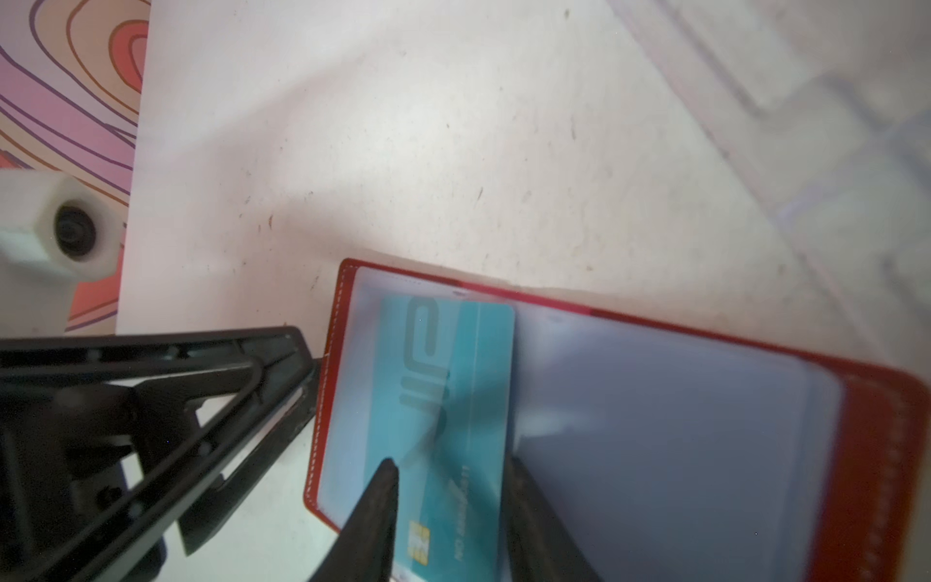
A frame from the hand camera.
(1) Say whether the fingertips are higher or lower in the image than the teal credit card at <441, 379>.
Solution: Lower.
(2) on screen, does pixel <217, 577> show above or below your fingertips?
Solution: Below.
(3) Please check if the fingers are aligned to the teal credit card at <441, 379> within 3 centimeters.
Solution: Yes.
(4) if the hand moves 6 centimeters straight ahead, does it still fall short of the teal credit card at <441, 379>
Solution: No.
